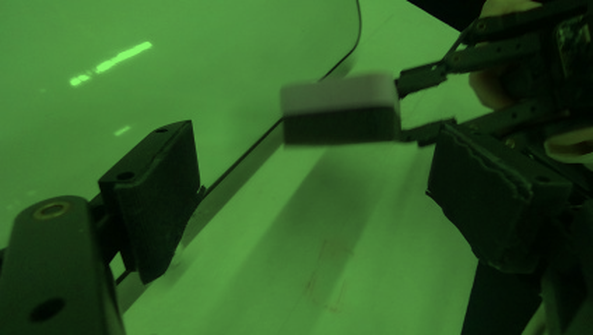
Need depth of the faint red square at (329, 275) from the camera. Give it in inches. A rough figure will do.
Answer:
8
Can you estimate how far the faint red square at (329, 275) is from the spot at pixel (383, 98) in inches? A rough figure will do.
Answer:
5
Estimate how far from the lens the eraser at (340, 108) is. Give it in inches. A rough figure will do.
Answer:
5
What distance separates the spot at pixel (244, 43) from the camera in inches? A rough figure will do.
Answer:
8
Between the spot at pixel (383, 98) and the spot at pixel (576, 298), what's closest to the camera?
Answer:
spot at pixel (576, 298)
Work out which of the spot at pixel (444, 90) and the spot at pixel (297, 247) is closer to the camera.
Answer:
spot at pixel (297, 247)
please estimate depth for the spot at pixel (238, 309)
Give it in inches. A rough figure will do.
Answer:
7
